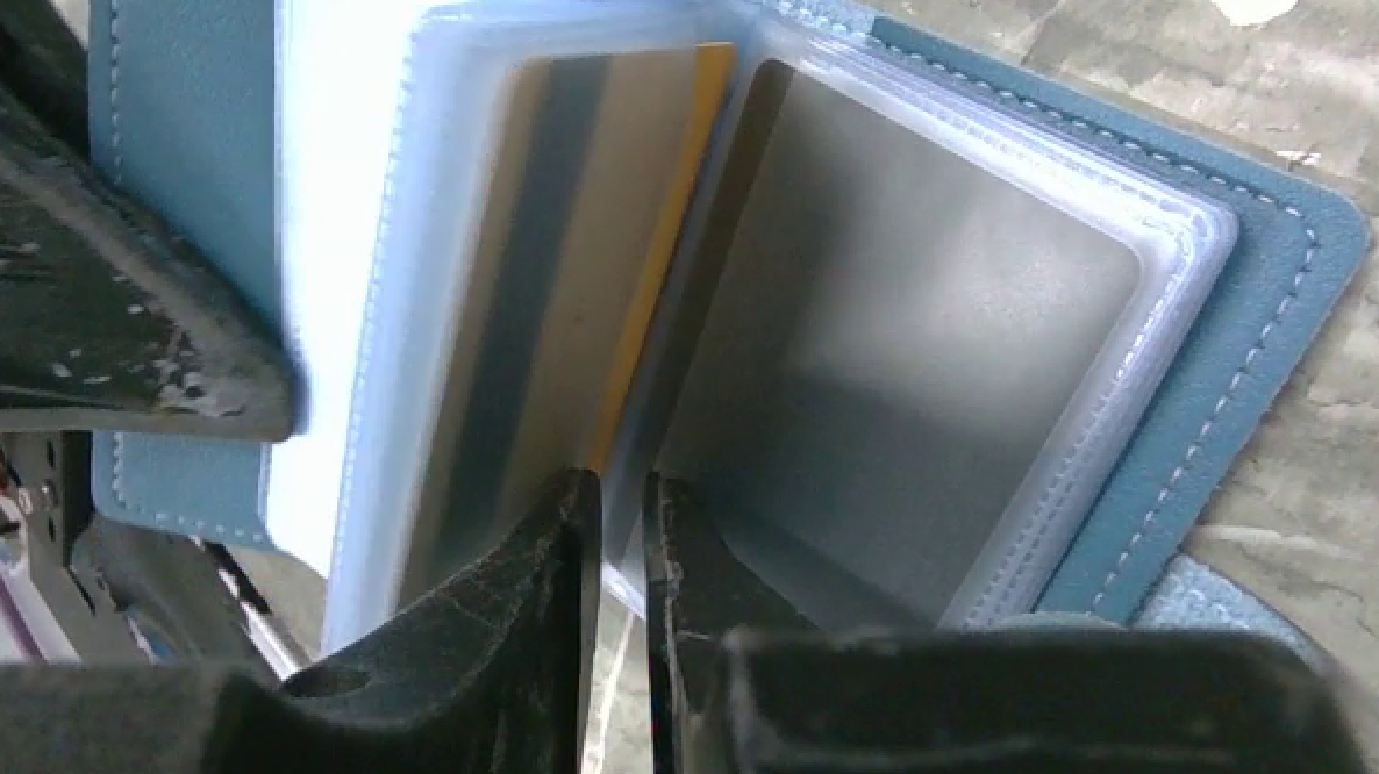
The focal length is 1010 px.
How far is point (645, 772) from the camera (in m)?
0.184
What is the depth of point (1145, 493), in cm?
11.0
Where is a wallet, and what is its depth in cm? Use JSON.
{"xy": [640, 219], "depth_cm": 13.2}
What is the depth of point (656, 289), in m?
0.144
